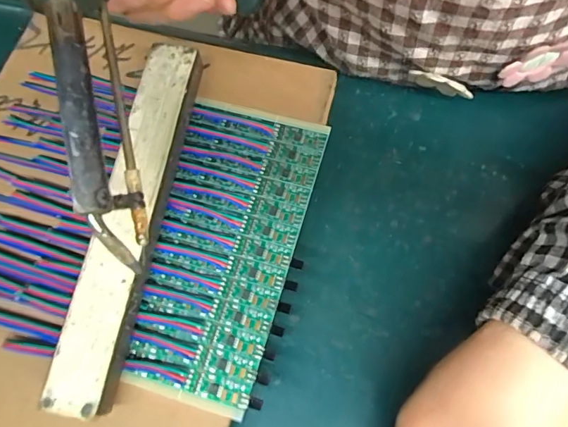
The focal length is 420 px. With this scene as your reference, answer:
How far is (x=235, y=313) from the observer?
0.219 metres

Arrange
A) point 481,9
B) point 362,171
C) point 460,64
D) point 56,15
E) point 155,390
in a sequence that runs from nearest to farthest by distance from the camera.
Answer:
point 56,15, point 481,9, point 155,390, point 460,64, point 362,171

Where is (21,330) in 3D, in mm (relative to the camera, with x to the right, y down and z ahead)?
(-139, 61, 222)

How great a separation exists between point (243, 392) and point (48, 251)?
13.0cm

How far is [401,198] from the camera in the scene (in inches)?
10.64

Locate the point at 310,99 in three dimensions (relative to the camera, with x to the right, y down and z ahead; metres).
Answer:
(0.016, -0.070, 0.258)

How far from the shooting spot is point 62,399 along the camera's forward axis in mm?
188

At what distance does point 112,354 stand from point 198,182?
10.1cm

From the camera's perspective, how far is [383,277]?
257 mm

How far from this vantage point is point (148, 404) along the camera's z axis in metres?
0.208

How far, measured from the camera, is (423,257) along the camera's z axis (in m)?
0.258

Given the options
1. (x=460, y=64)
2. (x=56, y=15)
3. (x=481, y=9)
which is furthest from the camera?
(x=460, y=64)

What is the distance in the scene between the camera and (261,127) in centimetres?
25.4

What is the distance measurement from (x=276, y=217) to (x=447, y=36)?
0.127 meters

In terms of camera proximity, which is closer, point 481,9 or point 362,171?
point 481,9

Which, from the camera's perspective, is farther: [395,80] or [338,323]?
[395,80]

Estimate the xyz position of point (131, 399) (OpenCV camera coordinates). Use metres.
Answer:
(-0.076, 0.093, 0.209)

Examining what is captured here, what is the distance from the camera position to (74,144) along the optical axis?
0.158 metres

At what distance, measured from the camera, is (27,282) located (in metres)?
0.225

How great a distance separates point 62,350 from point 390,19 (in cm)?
22.4

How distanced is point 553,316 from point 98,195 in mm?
179

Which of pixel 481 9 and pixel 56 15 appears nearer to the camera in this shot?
pixel 56 15

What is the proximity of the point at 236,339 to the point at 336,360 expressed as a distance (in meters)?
0.066
